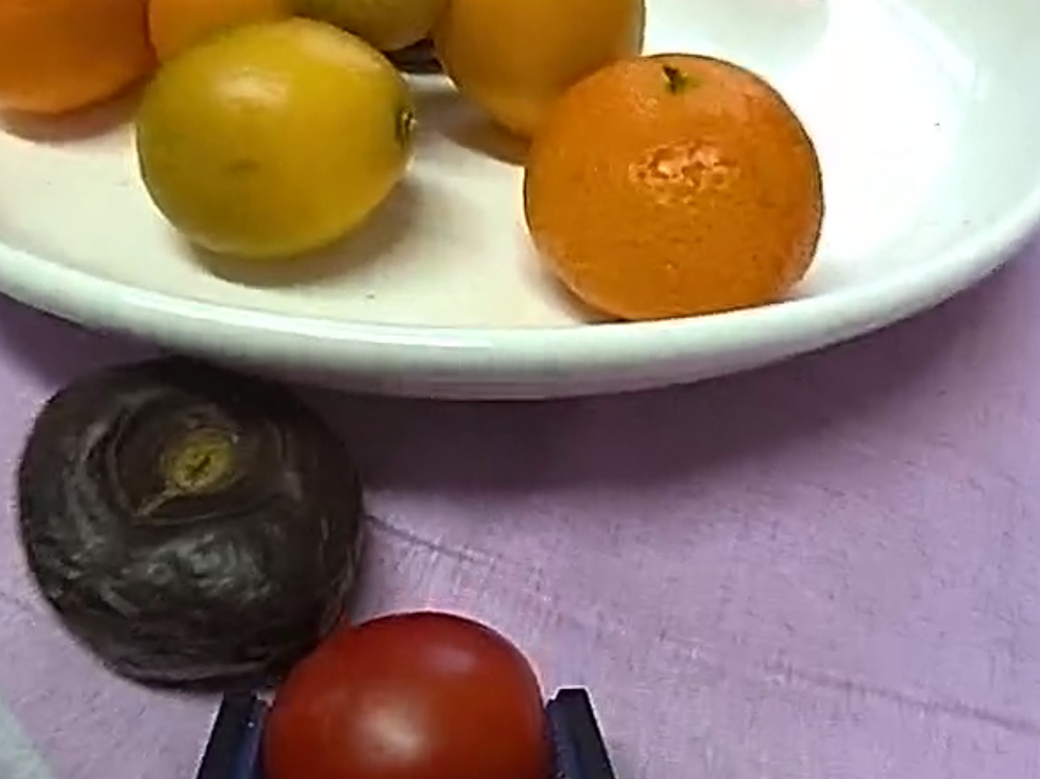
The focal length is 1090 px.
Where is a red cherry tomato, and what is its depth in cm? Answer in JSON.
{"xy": [406, 739], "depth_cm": 10.2}
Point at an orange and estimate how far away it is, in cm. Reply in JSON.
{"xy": [671, 188], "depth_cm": 13.8}
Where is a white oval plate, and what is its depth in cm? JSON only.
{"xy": [936, 76], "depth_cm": 20.1}
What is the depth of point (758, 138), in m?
0.14
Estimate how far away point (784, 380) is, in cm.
16.4
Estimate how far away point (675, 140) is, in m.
0.14
